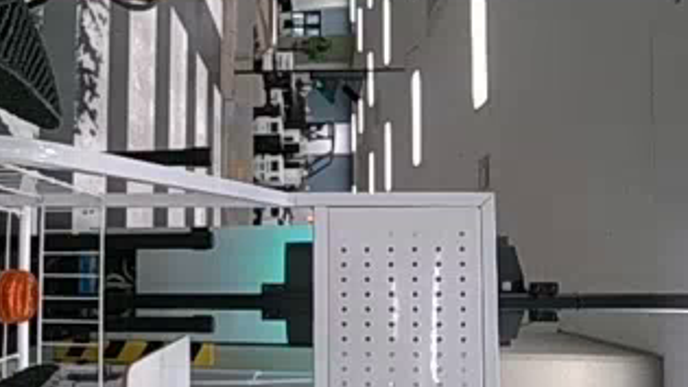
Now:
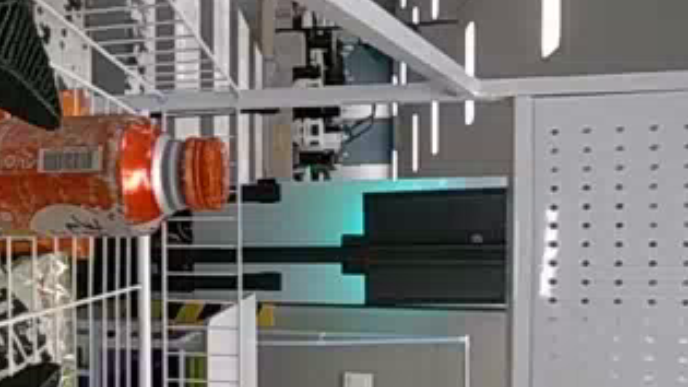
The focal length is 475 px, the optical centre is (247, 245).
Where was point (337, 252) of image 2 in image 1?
[258, 299]
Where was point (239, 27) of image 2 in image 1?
[197, 70]
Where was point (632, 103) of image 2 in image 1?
[399, 215]
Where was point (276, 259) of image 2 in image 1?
[206, 304]
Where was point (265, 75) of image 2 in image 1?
[224, 114]
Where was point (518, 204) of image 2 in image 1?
[317, 291]
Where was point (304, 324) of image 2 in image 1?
[243, 363]
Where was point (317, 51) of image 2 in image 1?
[277, 91]
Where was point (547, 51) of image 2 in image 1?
[478, 102]
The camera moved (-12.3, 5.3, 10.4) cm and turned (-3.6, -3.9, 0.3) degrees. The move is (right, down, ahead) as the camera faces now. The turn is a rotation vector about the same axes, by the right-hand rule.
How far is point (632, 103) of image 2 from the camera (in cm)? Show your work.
In image 1: (399, 215)
Lens distortion: small
Corrected for the turn = (399, 215) rotated by (3.6, 3.9, -0.3) degrees = (436, 183)
Disparity in x = 436 - 632 = -196 px
Pixels from centre = 436 - 247 = 189 px
Depth = (focal length * move right - pixels from centre * move ahead) / disparity = (475 * (-12.3) - 189 * 10.4) / (-196) = (-5842.5 - 1965.6) / (-196) = -7808.1 / (-196) = 39.8 cm
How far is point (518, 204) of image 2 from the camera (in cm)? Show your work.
In image 1: (317, 291)
Lens distortion: small
Corrected for the turn = (317, 291) rotated by (3.6, 3.9, -0.3) degrees = (350, 261)
Disparity in x = 350 - 518 = -168 px
Pixels from centre = 350 - 247 = 103 px
Depth = (focal length * move right - pixels from centre * move ahead) / disparity = (475 * (-12.3) - 103 * 10.4) / (-168) = (-5842.5 - 1071.2) / (-168) = -6913.7 / (-168) = 41.2 cm
